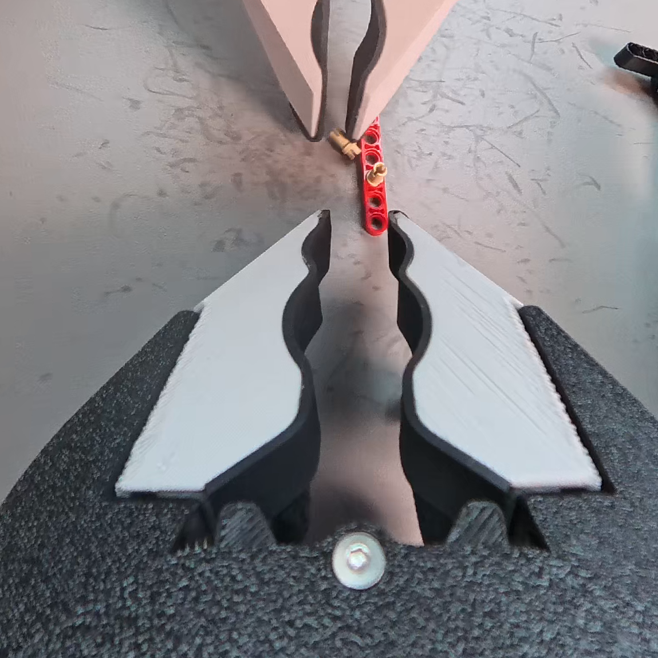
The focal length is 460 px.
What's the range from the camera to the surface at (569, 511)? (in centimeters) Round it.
~6 cm
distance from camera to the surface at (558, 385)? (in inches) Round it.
~3 in
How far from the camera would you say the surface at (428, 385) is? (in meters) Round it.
~0.08 m
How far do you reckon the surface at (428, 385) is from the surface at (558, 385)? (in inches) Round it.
~1 in
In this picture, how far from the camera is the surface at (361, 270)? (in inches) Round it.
~6 in
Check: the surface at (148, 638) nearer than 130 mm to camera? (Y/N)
Y
